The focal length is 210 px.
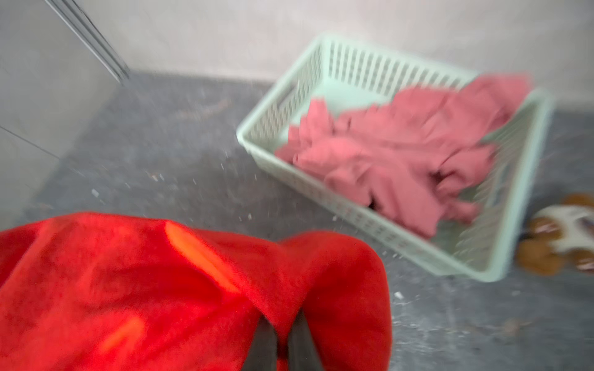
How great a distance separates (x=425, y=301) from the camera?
26.3 cm

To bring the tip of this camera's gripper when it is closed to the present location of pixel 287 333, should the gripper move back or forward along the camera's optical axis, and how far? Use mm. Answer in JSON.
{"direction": "back", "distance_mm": 24}

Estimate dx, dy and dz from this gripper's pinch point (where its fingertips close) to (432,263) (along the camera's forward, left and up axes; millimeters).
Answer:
(148, -174, -35)

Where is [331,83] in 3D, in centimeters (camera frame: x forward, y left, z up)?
(43.2, -9.6, 20.0)

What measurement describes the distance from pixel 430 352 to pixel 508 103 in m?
0.31

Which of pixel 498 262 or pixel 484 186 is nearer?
pixel 498 262

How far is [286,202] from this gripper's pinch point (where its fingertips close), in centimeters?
25.4

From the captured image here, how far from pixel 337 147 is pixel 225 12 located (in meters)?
0.35

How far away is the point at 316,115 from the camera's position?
342 mm

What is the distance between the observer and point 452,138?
0.29m

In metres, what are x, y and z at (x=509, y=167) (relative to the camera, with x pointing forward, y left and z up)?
(0.253, -0.273, 0.021)

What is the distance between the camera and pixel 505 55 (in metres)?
0.33

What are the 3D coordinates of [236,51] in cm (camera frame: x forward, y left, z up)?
(46.7, 10.8, 28.3)

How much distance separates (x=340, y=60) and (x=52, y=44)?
66.2 cm

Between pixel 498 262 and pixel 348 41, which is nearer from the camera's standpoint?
pixel 498 262

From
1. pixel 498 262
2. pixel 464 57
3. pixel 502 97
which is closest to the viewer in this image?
pixel 498 262

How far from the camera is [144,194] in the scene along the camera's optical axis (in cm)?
40.1

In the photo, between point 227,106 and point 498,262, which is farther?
point 227,106

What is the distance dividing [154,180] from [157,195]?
0.04 meters

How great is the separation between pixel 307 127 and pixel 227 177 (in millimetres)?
169

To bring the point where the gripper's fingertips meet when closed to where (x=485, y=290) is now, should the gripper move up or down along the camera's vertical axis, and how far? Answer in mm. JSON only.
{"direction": "down", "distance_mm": 71}

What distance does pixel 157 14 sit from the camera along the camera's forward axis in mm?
447

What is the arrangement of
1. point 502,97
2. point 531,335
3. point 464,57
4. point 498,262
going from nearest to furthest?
point 498,262 < point 531,335 < point 502,97 < point 464,57

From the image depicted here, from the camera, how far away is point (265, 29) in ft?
1.34

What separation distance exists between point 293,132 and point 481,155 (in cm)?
28.0

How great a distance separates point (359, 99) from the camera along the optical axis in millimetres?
409

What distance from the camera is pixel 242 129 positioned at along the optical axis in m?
0.32
